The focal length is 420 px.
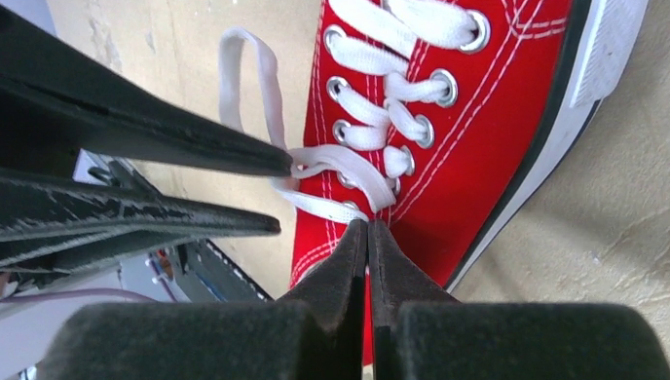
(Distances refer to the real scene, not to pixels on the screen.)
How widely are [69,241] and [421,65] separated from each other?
0.11 m

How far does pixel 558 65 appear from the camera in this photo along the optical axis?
93mm

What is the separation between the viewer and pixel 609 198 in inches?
4.90

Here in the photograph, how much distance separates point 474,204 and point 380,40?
0.06m

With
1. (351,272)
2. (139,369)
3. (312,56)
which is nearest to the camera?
(139,369)

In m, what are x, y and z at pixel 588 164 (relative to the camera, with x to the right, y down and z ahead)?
(0.080, -0.008, 0.126)

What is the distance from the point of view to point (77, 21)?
1.658 ft

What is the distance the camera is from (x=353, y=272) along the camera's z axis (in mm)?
96

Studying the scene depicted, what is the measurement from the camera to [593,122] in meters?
0.12

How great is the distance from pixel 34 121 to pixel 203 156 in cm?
4.6

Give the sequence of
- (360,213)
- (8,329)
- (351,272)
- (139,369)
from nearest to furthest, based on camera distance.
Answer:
(139,369) → (351,272) → (360,213) → (8,329)

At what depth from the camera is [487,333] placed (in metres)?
0.03

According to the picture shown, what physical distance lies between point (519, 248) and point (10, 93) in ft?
0.53

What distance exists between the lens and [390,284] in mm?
88

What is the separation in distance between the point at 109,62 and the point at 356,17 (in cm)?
43.5

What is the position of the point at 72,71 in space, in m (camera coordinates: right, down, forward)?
(-0.063, -0.029, 0.107)

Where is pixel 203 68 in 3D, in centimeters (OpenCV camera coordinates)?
(-9.2, -8.5, 30.3)

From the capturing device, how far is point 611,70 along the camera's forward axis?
0.10 meters

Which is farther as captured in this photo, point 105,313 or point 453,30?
point 453,30

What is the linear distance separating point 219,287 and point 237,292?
0.04m

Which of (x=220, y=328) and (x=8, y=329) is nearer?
(x=220, y=328)

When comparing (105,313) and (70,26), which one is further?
(70,26)

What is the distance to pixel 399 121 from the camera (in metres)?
0.12
